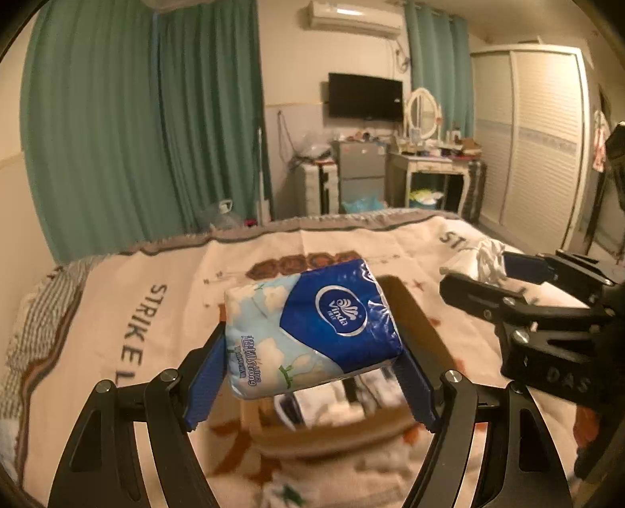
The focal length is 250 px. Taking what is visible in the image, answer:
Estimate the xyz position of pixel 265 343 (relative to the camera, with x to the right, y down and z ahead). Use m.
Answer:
(-0.019, 0.035, 0.091)

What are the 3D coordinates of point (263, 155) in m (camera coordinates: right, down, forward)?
(-0.431, -0.876, 2.051)

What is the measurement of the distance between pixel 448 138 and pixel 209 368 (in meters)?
2.75

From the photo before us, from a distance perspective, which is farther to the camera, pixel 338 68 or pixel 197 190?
pixel 197 190

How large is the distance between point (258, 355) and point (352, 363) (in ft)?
0.12

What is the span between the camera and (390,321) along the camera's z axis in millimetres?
97

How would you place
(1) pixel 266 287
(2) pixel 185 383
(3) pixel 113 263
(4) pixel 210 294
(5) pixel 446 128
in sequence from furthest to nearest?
(5) pixel 446 128 → (3) pixel 113 263 → (4) pixel 210 294 → (1) pixel 266 287 → (2) pixel 185 383

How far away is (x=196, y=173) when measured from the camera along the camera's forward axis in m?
2.00

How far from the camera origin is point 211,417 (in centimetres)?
26.3

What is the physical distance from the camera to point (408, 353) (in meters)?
0.09

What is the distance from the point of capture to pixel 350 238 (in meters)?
0.64

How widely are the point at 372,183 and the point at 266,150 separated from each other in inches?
37.81

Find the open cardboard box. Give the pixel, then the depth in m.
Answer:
(415,313), 0.290 m

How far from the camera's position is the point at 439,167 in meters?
1.89

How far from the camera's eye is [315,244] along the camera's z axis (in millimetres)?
606

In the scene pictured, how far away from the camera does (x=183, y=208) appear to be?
2.06 m

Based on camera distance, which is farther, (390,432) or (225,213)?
(225,213)

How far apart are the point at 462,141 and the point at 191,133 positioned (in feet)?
8.45
